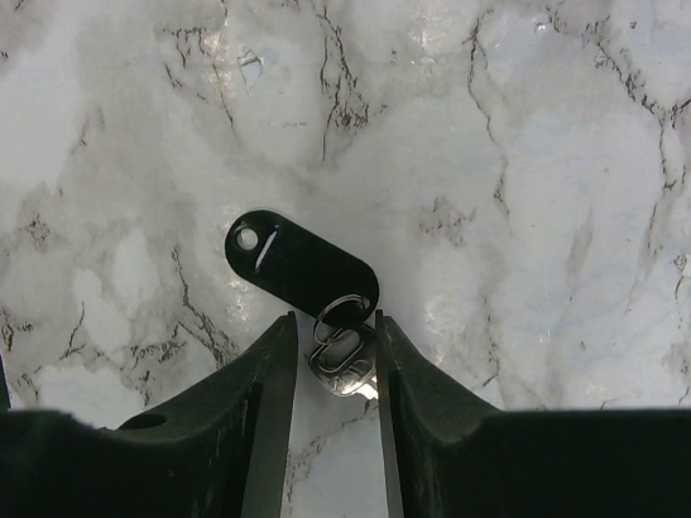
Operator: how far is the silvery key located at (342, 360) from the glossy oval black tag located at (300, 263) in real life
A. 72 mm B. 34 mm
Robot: B
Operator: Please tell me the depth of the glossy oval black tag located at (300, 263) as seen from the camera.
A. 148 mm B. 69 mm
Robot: A
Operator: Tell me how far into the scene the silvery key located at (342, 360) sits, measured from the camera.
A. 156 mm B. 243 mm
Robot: A
